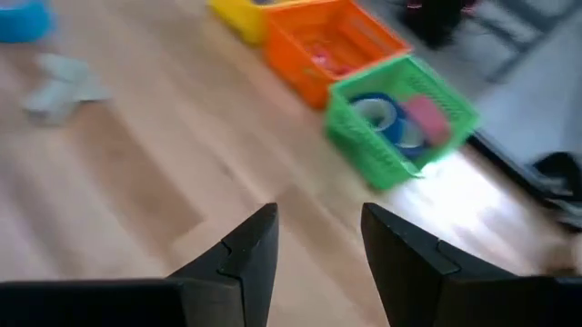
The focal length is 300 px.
### Could you estimate how far the point at (514, 231) is from the camera, in centimeters? Roughly is fine.
33cm

### Could you estimate how far the green basket seen at (400, 127) is from the camera, in centimeters? Roughly is fine.
28cm

### Could you estimate how far the blue tape roll seen at (378, 111) is from the camera, in centimeters? Roughly is fine.
30cm

### Could you estimate how far the point at (129, 44) is from the camera, in centimeters? Roughly is fine.
29cm

